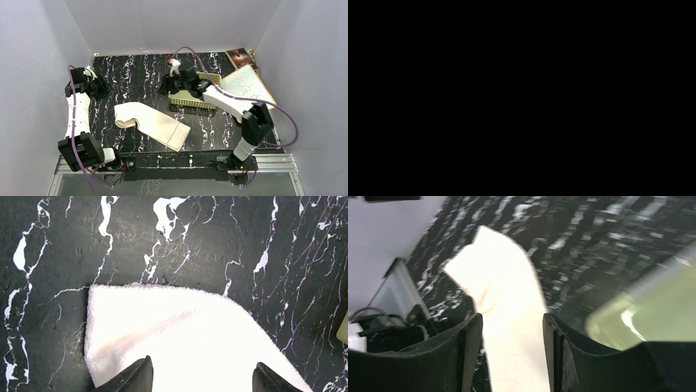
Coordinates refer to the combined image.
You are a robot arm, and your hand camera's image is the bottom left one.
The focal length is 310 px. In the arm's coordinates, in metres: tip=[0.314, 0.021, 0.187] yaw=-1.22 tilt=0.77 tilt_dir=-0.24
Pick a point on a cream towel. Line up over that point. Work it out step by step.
Cream towel: at (194, 340)
Going straight down, the gripper lands at: (123, 308)
Gap right in the picture ≈ 0.069 m
Gap up in the picture ≈ -0.040 m
Picture right, in the arm's axes = (cos(yaw), sin(yaw)) = (cos(-1.22), sin(-1.22)) = (0.344, -0.939)
Picture up, in the arm's axes = (-sin(yaw), cos(yaw)) = (0.939, 0.344)
Move = gap right · picture right + gap up · picture up = 0.069 · (0.344, -0.939) + (-0.040) · (0.939, 0.344) = (-0.014, -0.079) m
Goal = tip + move = (0.314, 0.021) + (-0.014, -0.079) = (0.300, -0.058) m
Length of the move = √((-0.014)² + (-0.079)²) = 0.080 m
Lined up to begin with (within 0.02 m)? 0.080 ≥ 0.02, so no
